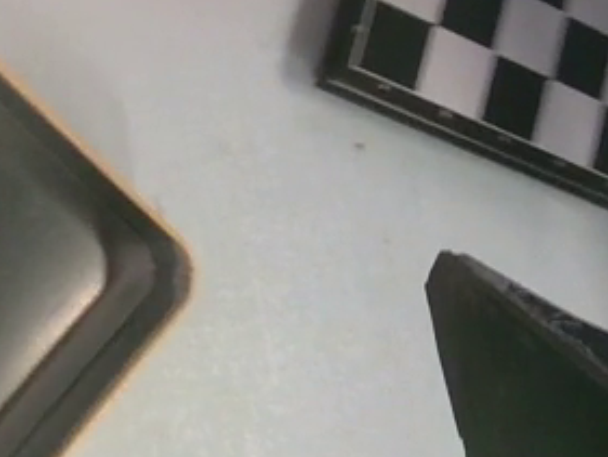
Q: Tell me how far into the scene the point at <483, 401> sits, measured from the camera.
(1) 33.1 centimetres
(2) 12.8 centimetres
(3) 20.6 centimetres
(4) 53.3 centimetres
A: 2
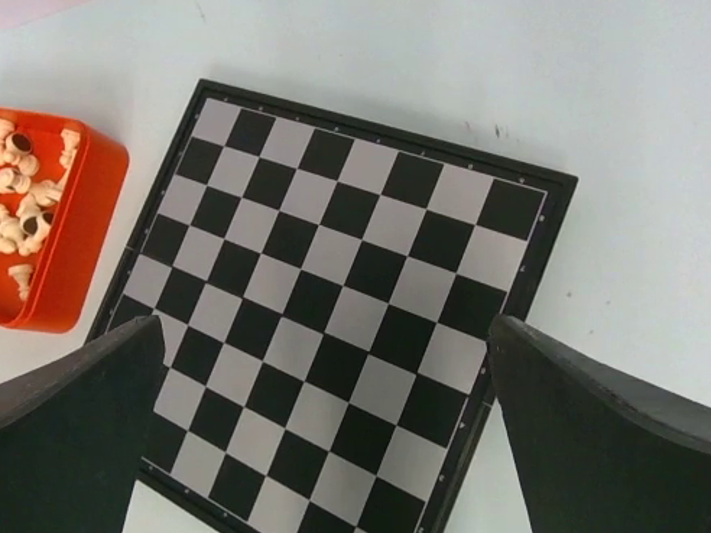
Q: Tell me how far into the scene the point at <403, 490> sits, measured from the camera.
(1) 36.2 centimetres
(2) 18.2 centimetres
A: 1
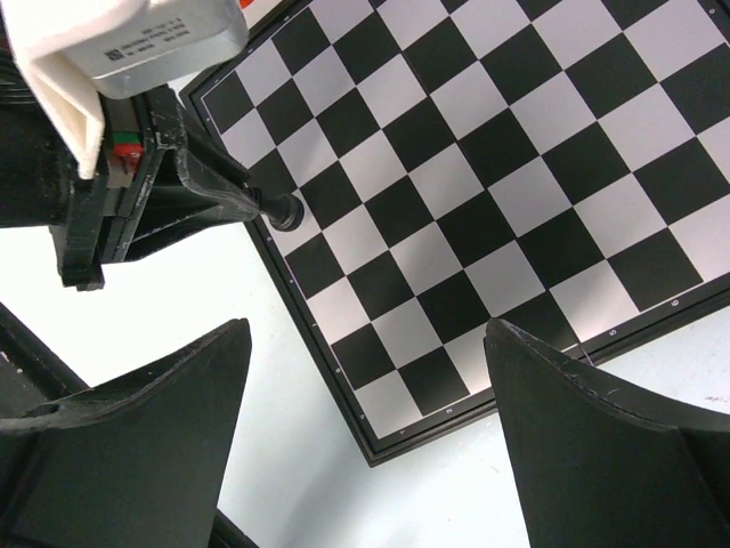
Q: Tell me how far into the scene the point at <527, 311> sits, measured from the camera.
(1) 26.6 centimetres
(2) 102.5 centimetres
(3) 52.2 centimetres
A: 1
